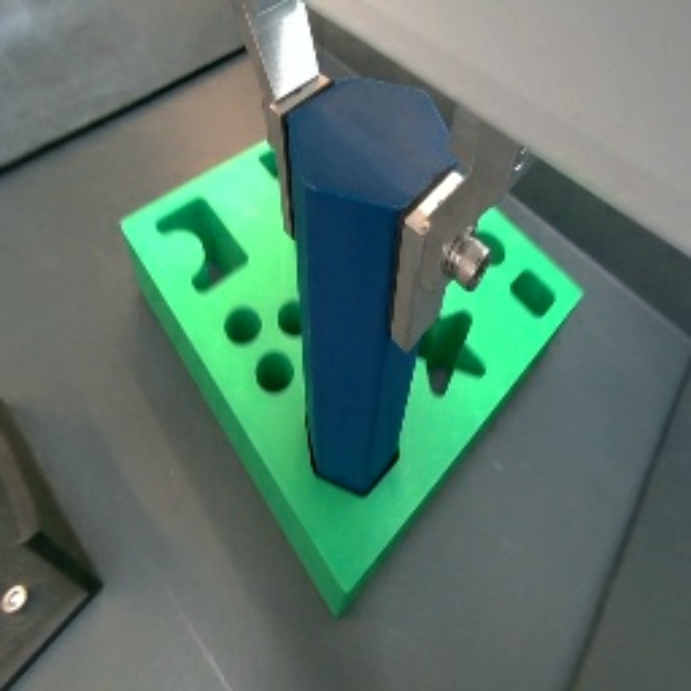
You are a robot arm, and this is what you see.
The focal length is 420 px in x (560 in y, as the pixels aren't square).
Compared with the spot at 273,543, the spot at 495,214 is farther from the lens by 7.6 cm.
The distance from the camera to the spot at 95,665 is 21.5 cm.
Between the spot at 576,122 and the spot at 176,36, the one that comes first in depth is the spot at 576,122.
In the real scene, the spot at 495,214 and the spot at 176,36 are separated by 35.5 cm, point to point.
